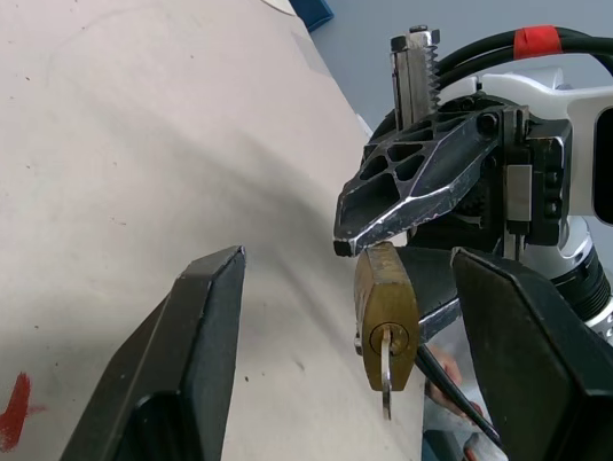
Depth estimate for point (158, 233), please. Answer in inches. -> 7 inches
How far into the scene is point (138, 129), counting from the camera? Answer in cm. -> 20 centimetres
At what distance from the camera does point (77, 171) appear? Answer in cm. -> 16 centimetres
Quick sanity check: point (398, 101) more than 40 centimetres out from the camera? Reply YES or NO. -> NO
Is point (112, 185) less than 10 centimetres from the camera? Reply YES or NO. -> NO
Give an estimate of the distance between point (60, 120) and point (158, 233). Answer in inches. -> 2 inches
